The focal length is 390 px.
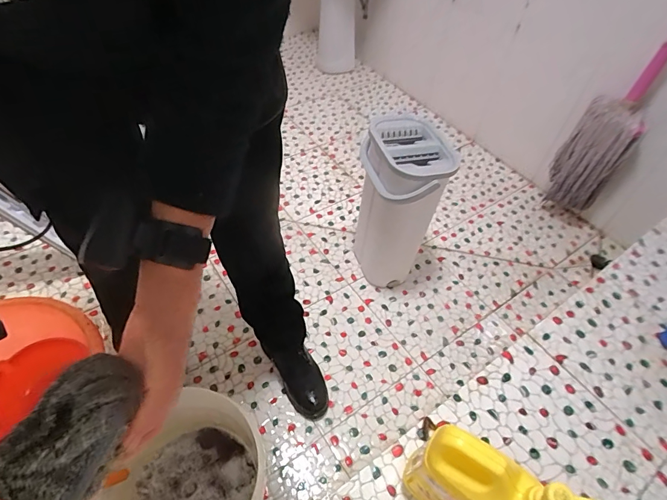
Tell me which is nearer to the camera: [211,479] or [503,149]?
[211,479]

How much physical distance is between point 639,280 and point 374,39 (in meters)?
1.41

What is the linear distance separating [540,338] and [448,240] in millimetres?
521

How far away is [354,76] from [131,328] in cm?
179.6

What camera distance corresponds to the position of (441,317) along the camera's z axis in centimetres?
111.2

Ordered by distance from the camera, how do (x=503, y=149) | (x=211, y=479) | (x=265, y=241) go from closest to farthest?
(x=265, y=241) < (x=211, y=479) < (x=503, y=149)

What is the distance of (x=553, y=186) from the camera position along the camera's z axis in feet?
4.37

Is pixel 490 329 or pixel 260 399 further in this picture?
pixel 490 329

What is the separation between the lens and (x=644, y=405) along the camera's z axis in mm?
771

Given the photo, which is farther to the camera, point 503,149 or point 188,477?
point 503,149

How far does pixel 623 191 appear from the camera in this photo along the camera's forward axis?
122.4 cm

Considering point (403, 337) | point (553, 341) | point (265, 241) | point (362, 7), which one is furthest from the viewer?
point (362, 7)

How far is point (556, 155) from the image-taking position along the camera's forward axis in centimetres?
128.7

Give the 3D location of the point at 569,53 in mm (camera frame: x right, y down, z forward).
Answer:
(709, -593, 1188)

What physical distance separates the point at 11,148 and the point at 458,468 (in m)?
0.61

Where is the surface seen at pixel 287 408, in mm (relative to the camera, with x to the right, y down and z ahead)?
(-106, 368, 917)

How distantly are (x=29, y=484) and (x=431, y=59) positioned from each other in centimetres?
174.6

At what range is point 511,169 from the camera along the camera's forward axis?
1.50 metres

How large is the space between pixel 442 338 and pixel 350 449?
0.38 m

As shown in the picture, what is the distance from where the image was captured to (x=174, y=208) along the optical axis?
13.43 inches

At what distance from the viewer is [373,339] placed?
1.04 meters

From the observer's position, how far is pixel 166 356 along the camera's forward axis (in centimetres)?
33.0

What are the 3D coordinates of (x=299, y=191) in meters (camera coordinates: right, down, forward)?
(-0.120, -0.206, 1.395)
